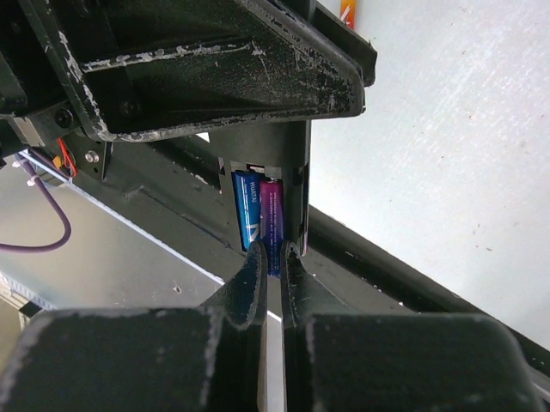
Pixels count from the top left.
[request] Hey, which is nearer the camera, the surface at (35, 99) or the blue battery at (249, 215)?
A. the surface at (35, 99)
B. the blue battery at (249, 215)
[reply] A
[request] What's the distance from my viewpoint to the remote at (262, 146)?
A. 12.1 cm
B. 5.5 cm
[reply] A
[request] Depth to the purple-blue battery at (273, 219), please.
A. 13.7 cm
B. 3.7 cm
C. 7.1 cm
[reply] A
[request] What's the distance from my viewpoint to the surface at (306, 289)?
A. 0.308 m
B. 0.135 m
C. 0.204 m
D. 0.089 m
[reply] D
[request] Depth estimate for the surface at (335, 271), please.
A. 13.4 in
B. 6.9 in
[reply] A
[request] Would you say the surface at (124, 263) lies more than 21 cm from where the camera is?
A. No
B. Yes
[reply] B
